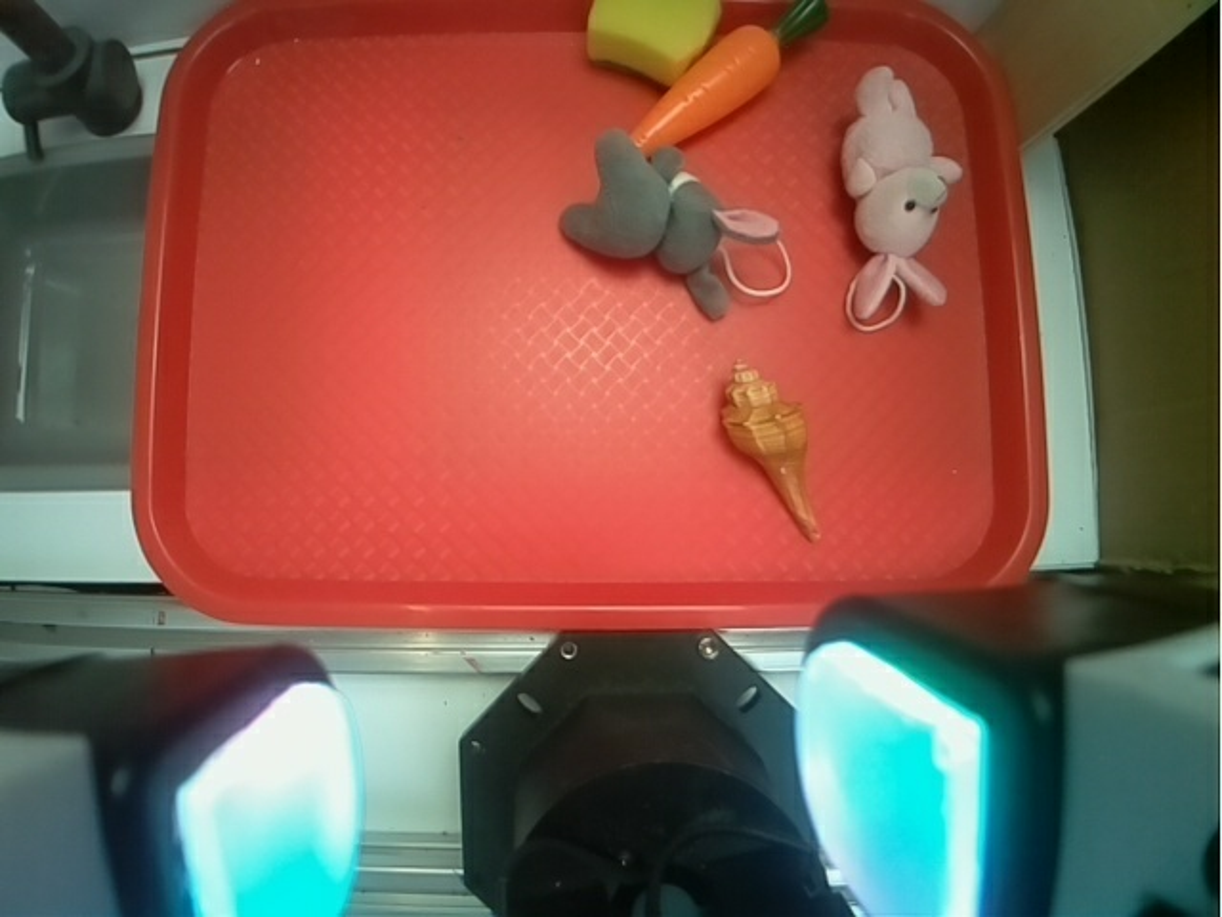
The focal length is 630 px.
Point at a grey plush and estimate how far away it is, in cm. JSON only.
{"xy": [650, 214], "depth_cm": 25.8}
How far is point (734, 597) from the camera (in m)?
0.279
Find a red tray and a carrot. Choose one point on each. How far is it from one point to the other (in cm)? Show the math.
Red tray: at (380, 499), depth ≈ 28.5 cm
Carrot: at (711, 86), depth ≈ 27.8 cm
Difference across the image ≈ 24.0 cm
Depth difference = 28.5 - 27.8 = 0.7 cm
Distance = √(difference across the image² + depth difference²) = √(24.0² + 0.7²) = 24.0 cm
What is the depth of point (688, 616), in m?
0.273
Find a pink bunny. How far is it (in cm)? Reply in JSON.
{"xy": [894, 186], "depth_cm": 26.2}
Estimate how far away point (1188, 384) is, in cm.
24.7
